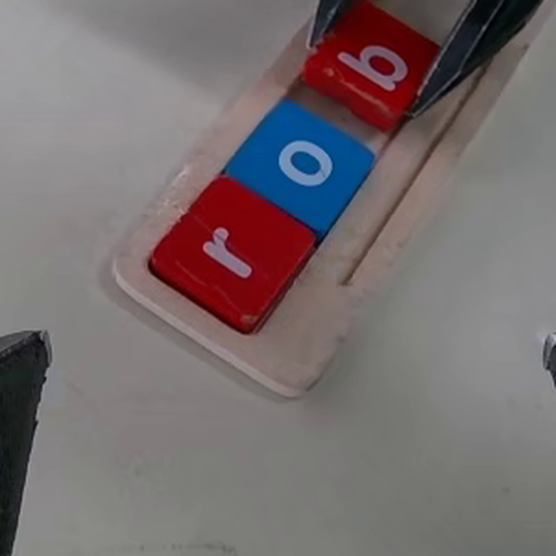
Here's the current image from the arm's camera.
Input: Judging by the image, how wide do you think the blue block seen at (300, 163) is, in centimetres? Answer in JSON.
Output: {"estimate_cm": 3.2}
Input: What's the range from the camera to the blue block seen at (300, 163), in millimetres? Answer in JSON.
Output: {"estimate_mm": 193}
